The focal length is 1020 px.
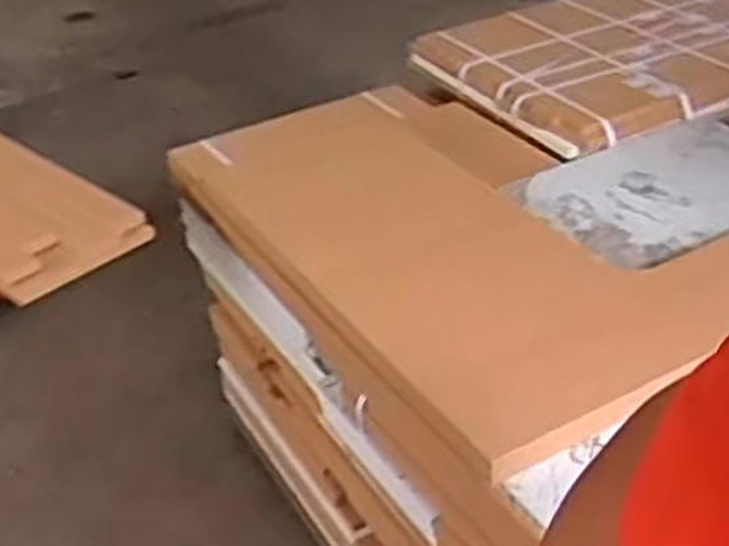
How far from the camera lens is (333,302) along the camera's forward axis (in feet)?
4.302

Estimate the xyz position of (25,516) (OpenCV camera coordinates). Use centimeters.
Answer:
(-63.4, 45.6, 192.5)

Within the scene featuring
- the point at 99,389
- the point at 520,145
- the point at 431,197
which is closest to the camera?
the point at 431,197

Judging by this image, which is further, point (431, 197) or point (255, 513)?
point (255, 513)

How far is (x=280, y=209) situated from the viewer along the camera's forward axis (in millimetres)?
1466

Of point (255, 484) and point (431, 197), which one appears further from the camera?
point (255, 484)

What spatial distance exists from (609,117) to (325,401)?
2.229ft

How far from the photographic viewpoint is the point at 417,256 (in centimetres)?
137.5

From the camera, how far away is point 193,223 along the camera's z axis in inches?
74.21

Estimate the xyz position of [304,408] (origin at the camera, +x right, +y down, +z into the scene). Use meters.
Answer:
(-0.101, 0.228, 1.712)

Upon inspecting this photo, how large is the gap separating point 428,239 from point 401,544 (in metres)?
0.495

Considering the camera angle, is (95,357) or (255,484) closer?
(255,484)

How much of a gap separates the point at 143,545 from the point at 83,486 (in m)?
0.187

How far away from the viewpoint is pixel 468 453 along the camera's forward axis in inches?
44.15

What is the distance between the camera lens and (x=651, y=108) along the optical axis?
5.653 ft

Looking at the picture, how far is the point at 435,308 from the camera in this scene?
1298 millimetres

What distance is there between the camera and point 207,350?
2.328 meters

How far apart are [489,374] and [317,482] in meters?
0.595

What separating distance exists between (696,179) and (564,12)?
612mm

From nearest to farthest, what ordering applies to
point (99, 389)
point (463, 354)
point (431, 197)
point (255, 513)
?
point (463, 354)
point (431, 197)
point (255, 513)
point (99, 389)

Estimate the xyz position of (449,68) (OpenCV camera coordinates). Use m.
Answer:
(0.168, -0.402, 1.993)

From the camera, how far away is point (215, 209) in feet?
5.286

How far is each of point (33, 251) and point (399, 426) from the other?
595 millimetres
